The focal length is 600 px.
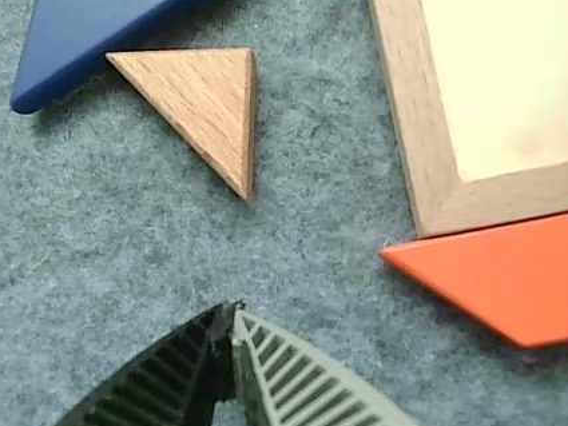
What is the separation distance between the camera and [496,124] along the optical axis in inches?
5.05

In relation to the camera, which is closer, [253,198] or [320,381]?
[320,381]

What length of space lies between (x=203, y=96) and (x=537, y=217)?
74 millimetres

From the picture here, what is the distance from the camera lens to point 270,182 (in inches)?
5.47

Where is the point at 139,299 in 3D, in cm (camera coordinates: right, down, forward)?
(-3.4, 2.0, 13.9)

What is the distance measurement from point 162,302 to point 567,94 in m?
0.10

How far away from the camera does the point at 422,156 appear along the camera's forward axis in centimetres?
12.9

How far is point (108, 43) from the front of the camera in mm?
137

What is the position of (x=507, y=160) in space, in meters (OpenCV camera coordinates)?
(0.046, -0.011, 0.128)

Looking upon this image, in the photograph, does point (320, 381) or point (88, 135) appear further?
point (88, 135)

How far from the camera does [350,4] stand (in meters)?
0.14

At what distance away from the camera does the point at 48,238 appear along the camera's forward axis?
143 millimetres

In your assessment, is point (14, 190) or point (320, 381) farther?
point (14, 190)

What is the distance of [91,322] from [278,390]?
60 millimetres

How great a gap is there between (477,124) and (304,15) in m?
0.05

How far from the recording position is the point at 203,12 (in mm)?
145

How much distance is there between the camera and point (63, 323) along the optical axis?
0.14 meters

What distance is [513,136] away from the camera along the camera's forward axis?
0.416 ft

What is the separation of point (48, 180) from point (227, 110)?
4.9 cm

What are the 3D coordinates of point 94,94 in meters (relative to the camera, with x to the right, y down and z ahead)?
(-0.046, -0.029, 0.146)

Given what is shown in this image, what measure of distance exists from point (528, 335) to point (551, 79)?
53 millimetres
